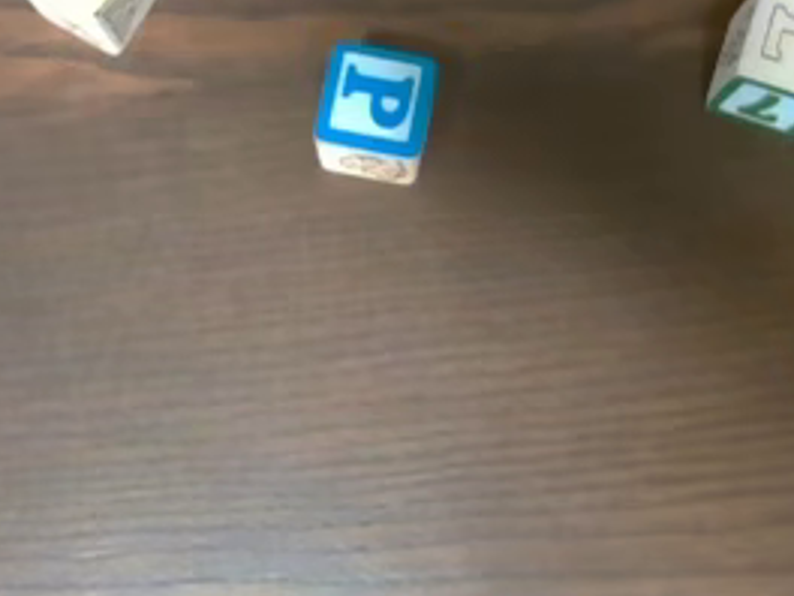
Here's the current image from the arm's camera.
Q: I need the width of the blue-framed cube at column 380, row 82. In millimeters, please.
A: 29 mm.
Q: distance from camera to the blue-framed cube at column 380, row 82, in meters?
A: 0.274 m.
